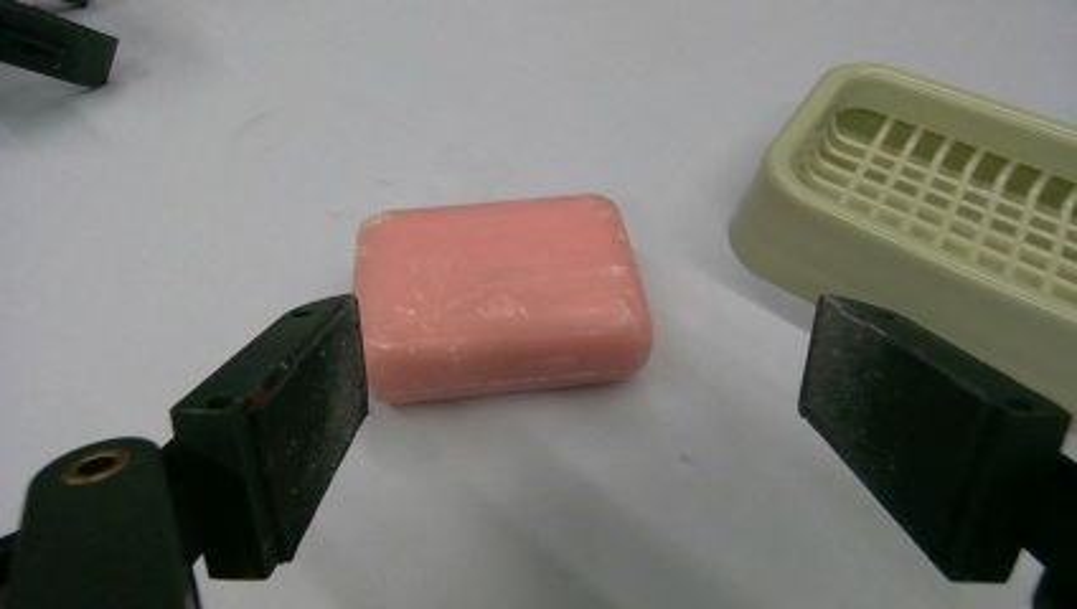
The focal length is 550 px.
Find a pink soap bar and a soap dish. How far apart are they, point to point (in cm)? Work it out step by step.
Pink soap bar: at (499, 288), depth ≈ 14.2 cm
Soap dish: at (908, 211), depth ≈ 17.3 cm
Gap in the image plane ≈ 12.9 cm
Depth gap = 17.3 - 14.2 = 3.1 cm
Straight-line distance = √(gap in the image plane² + depth gap²) = √(12.9² + 3.1²) = 13.3 cm
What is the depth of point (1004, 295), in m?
0.14
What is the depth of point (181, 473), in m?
0.06
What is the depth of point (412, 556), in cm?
13.2
